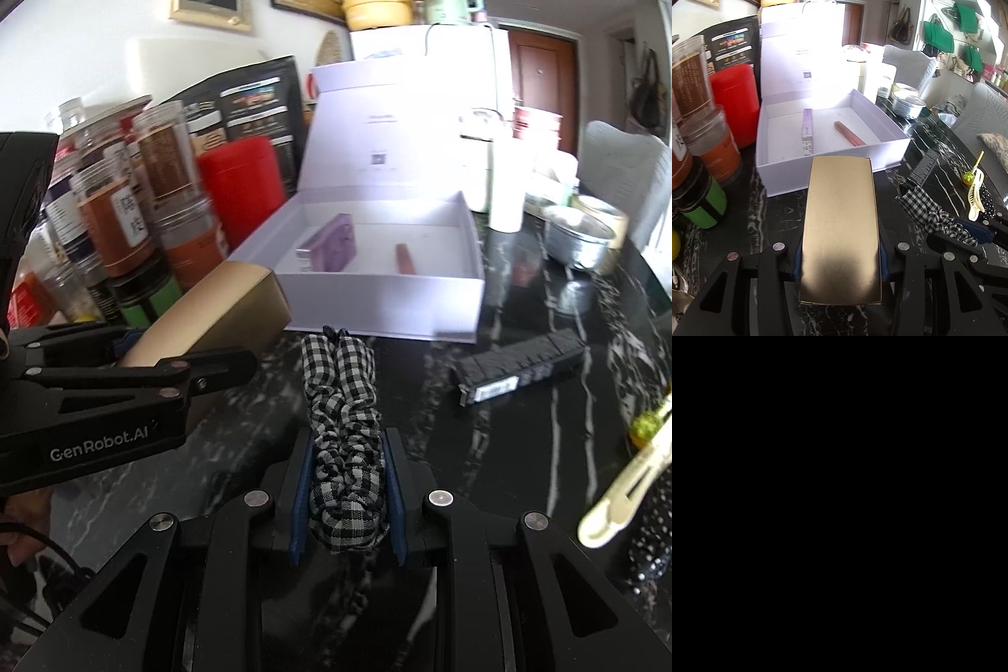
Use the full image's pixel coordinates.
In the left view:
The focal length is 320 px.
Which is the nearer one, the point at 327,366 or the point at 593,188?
the point at 327,366

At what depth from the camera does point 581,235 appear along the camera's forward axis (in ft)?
0.825

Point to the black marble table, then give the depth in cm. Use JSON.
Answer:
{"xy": [536, 440], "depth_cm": 16.6}

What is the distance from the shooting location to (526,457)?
16.0 cm

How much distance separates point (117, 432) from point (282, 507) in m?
0.054

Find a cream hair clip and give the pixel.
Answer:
(634, 486)

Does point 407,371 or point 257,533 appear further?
point 407,371

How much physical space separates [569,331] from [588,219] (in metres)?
0.219

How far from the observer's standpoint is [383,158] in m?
0.380

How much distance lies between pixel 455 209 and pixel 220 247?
29.4 centimetres

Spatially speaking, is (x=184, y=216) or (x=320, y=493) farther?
(x=184, y=216)

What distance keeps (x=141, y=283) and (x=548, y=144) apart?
60.9cm

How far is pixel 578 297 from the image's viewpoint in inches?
10.18

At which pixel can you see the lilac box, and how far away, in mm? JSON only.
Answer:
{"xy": [382, 305], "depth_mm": 237}

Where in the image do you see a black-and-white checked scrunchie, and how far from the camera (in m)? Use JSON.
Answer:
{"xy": [345, 413], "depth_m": 0.115}

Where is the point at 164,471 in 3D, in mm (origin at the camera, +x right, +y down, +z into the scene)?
(-124, 95, 190)

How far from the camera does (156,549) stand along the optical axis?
0.051 metres

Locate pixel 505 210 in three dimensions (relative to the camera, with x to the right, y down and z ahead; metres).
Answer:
(0.223, -0.170, 0.359)

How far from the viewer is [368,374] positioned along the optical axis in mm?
132

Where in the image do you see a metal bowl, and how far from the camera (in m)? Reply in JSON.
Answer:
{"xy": [581, 241], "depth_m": 0.256}

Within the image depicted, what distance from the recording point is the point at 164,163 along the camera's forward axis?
259 mm

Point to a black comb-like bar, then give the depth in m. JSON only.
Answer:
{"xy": [521, 365], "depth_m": 0.189}

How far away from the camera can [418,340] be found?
0.814ft
